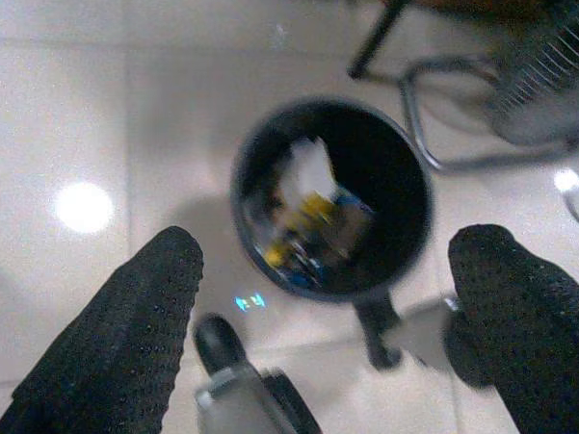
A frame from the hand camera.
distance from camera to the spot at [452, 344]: 41 cm
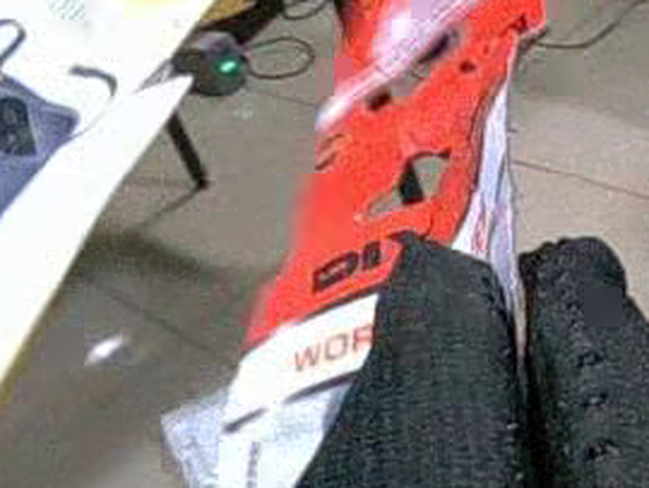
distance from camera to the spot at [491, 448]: 6 cm
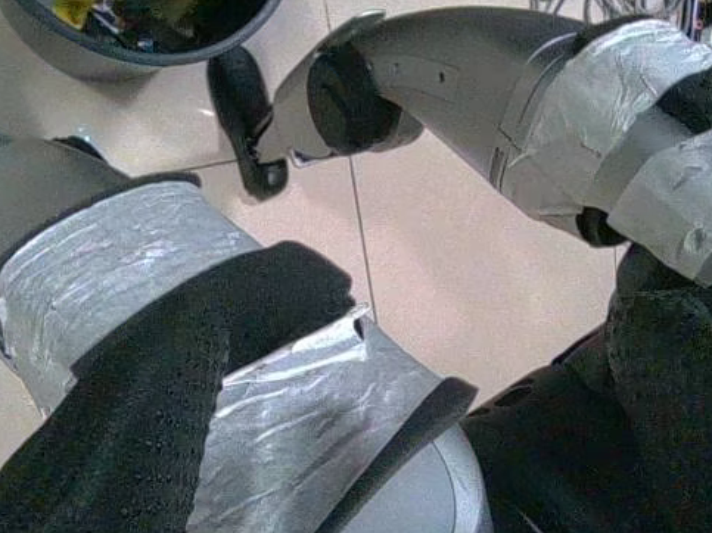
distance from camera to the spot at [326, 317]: 15 cm
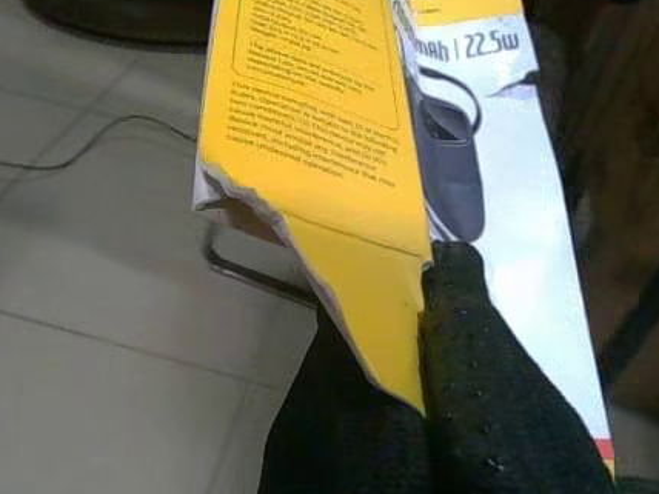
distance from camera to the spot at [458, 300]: 8 cm
